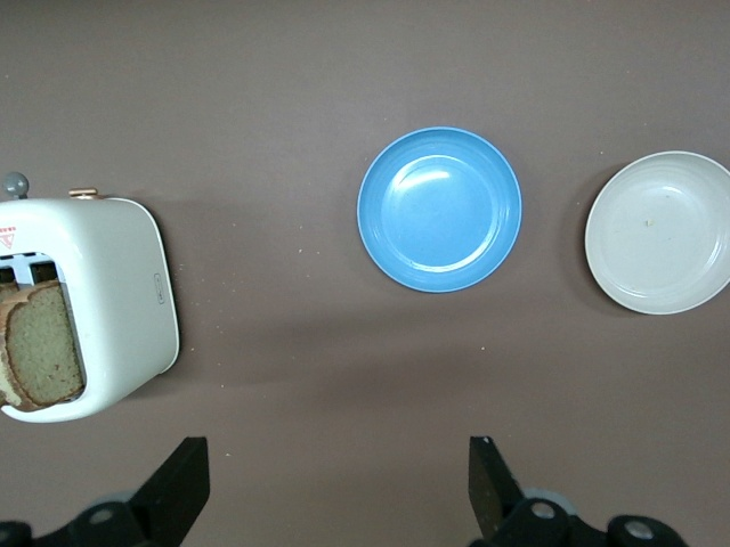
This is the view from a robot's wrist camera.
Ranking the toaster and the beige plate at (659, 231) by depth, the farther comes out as the beige plate.
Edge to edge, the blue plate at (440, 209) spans 20.0 cm.
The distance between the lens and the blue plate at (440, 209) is 55.1 cm.
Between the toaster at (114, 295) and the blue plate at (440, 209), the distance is 37.8 cm.
